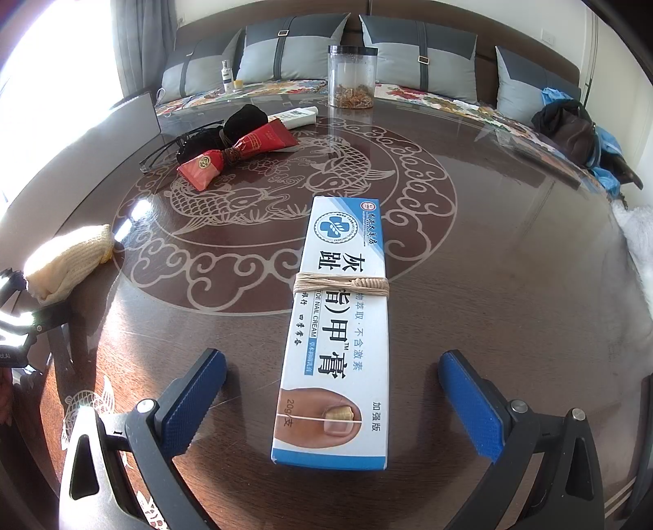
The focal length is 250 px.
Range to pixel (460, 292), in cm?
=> 13.7cm.
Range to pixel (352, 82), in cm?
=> 32.3cm.
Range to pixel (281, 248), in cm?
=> 15.7cm.
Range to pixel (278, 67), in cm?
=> 86.1cm.
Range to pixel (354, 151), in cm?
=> 24.2cm.
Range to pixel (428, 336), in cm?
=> 12.1cm.
